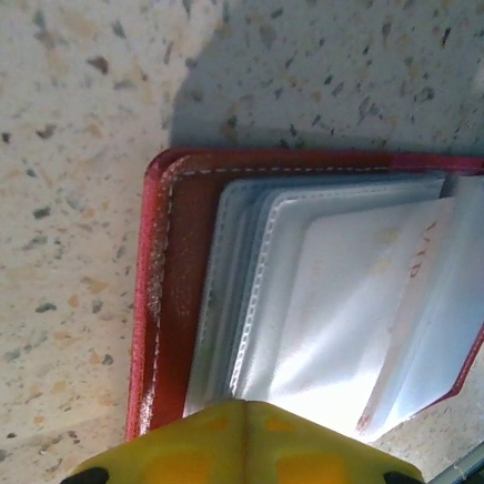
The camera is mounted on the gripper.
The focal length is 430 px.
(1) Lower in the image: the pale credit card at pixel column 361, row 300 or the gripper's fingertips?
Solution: the gripper's fingertips
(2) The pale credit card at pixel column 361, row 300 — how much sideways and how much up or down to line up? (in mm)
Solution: right: 27 millimetres, up: 20 millimetres
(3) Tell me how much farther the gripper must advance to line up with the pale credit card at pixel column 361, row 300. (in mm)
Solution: 19 millimetres
